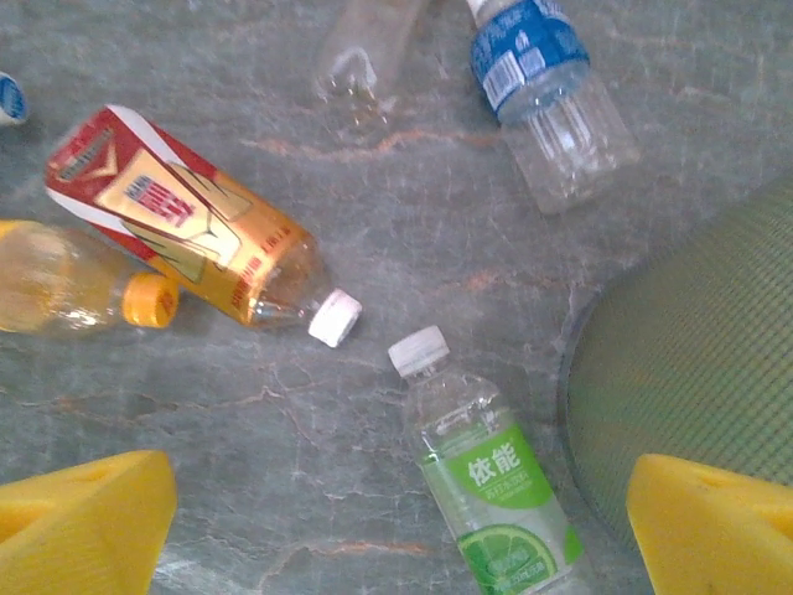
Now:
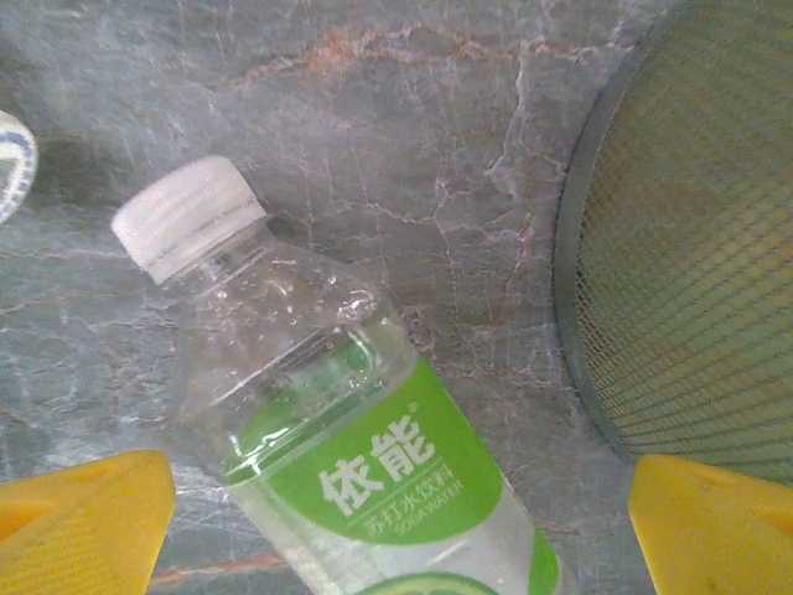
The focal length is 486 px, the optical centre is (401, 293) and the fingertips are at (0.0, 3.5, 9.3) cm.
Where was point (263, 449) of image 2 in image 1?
[445, 447]
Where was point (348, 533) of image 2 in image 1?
[478, 495]
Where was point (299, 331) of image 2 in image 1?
[466, 399]
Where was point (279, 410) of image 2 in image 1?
[454, 432]
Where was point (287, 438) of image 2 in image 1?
[456, 444]
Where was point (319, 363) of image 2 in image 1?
[473, 415]
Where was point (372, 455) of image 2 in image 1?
[492, 458]
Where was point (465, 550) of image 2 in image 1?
[530, 518]
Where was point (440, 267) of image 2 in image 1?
[524, 389]
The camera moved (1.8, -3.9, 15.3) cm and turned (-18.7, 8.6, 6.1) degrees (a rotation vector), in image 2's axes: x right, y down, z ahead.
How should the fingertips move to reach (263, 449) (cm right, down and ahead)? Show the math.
In image 1: (445, 447)
Lens distortion: small
With the camera's turn undone = (445, 447) rotated by (18.7, -8.6, -6.1) degrees = (378, 282)
Parallax in y = 282 - 449 = -167 px
Pixels from centre = 282 - 293 = -11 px
Depth = (focal length * move down - pixels from centre * move ahead) / parallax = (486 * (-3.9) - (-11) * 15.3) / (-167) = (-1895.4 - (-168.3)) / (-167) = -1727.1 / (-167) = 10.3 cm
Right of the camera = (x - centre x) * depth / focal length = (263 - 401) * 10.3 / 486 = -2.9 cm
Down from the camera = (y - centre y) * depth / focal length = (449 - 293) * 10.3 / 486 = 3.3 cm
From the fingertips = (right, down, depth) - fingertips = (-2.9, 3.3, 10.3) - (0.0, 3.5, 9.3) = (-2.9, -0.2, 1.0) cm
Between the fingers? maybe
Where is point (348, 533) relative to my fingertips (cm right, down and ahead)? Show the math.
In image 1: (478, 495)
Lens distortion: small
With the camera's turn undone = (478, 495) rotated by (18.7, -8.6, -6.1) degrees = (412, 320)
Parallax in y = 320 - 533 = -213 px
Pixels from centre = 320 - 293 = 27 px
Depth = (focal length * move down - pixels from centre * move ahead) / parallax = (486 * (-3.9) - 27 * 15.3) / (-213) = (-1895.4 - 413.1) / (-213) = -2308.5 / (-213) = 10.8 cm
Right of the camera = (x - centre x) * depth / focal length = (348 - 401) * 10.8 / 486 = -1.2 cm
Down from the camera = (y - centre y) * depth / focal length = (533 - 293) * 10.8 / 486 = 5.3 cm
From the fingertips = (right, down, depth) - fingertips = (-1.2, 5.3, 10.8) - (0.0, 3.5, 9.3) = (-1.2, 1.8, 1.5) cm
Between the fingers? no
